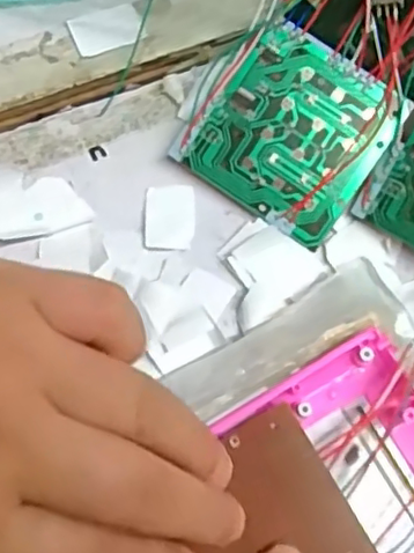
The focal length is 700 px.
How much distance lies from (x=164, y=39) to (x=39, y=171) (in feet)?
0.26

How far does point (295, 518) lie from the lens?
9.03 inches

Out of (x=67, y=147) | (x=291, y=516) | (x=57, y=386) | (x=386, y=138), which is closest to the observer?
(x=57, y=386)

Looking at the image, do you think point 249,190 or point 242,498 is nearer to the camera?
point 242,498

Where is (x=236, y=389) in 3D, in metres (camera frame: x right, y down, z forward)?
(0.010, 0.039, 0.244)

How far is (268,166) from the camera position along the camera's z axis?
28.6 cm

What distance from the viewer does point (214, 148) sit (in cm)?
28.8

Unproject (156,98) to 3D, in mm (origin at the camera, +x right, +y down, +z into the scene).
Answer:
(-23, -80, 310)

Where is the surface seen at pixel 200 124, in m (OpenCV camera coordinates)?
(-0.003, -0.063, 0.288)

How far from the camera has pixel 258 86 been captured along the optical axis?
0.28 m

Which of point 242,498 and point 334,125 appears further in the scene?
point 334,125

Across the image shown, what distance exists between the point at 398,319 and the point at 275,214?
0.220ft

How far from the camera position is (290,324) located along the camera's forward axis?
25.3 centimetres

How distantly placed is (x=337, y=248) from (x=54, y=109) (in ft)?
0.45

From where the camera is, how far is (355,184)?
281 mm

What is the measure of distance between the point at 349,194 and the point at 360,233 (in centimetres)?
1.7

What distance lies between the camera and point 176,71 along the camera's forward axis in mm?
308

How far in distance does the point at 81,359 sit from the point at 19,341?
0.02 meters

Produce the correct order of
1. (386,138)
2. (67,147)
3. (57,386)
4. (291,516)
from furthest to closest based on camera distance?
(67,147), (386,138), (291,516), (57,386)

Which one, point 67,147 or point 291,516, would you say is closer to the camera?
point 291,516

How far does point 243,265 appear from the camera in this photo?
11.11 inches

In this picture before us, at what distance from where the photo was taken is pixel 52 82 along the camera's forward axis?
29.4 centimetres

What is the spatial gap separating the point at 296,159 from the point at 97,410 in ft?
0.47
